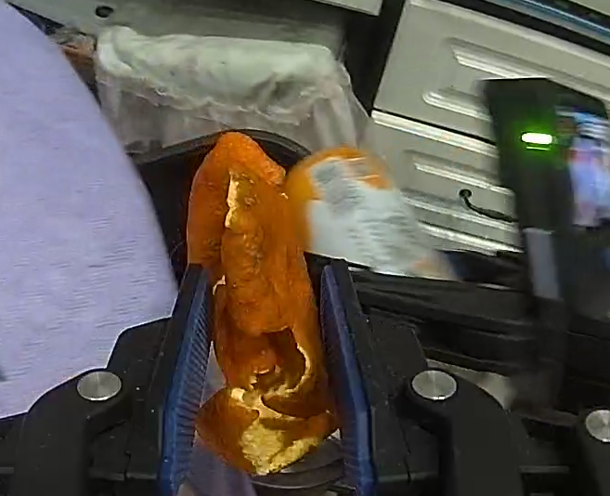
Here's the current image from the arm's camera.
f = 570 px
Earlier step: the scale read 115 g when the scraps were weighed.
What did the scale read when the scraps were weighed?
115 g

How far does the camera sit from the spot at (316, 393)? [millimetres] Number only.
110

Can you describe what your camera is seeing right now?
My gripper is holding orange peel in front of a bin lined with a pale plastic bag, with light-coloured drawers and a blurry orange-and-white container behind it.

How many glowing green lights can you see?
There is one glowing green light.

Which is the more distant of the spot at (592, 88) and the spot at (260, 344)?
spot at (592, 88)

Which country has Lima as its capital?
Peru

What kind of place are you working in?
Indoors, near light-coloured drawers

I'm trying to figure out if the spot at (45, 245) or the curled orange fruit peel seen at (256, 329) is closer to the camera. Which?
curled orange fruit peel seen at (256, 329)

